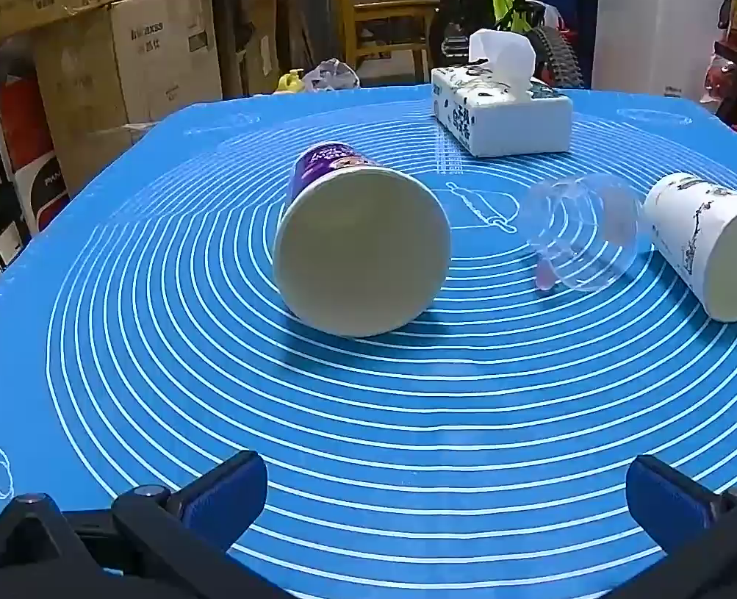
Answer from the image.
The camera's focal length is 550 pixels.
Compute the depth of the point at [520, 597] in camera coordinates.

148 mm

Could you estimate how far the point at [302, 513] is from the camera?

184 mm

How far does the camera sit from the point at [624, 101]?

577 mm

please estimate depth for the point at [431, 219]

240 mm

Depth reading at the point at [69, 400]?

242 mm

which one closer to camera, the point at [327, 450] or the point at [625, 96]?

the point at [327, 450]

